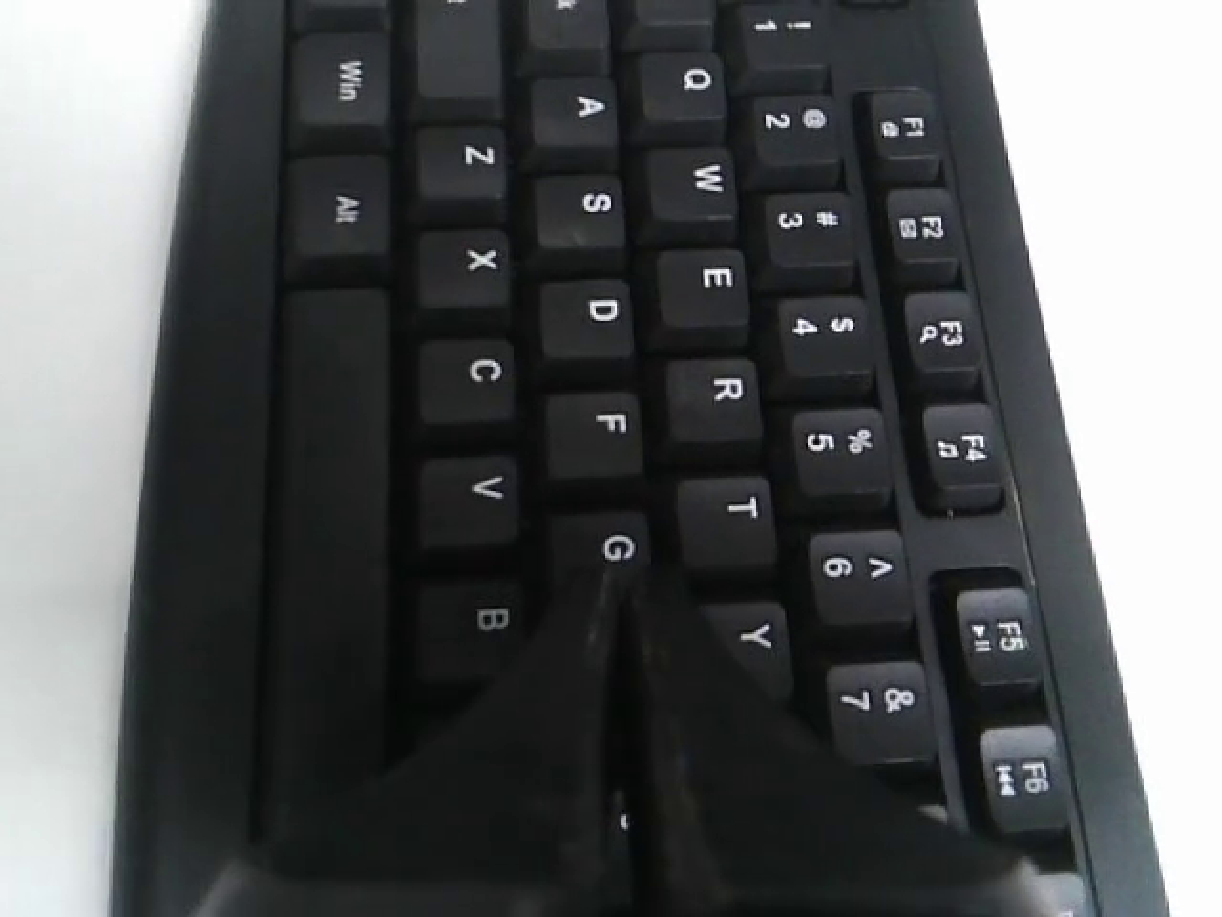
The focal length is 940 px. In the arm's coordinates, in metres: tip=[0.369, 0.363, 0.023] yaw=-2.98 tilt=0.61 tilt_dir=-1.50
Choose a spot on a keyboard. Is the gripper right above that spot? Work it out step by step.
Keyboard: at (554, 287)
Where the gripper would land: (612, 682)
Gap right in the picture ≈ -0.010 m
Gap up in the picture ≈ 0.059 m
Picture right, in the arm's axes = (cos(yaw), sin(yaw)) = (cos(-2.98), sin(-2.98)) = (-0.987, -0.161)
Picture up, in the arm's axes = (-sin(yaw), cos(yaw)) = (0.161, -0.987)
Move = gap right · picture right + gap up · picture up = -0.010 · (-0.987, -0.161) + 0.059 · (0.161, -0.987) = (0.019, -0.057) m
New position = tip + move = (0.369, 0.363) + (0.019, -0.057) = (0.388, 0.306) m
Length of the move = √(0.019² + (-0.057)²) = 0.060 m
Lined up (within 0.02 m)? 0.060 ≥ 0.02, so no
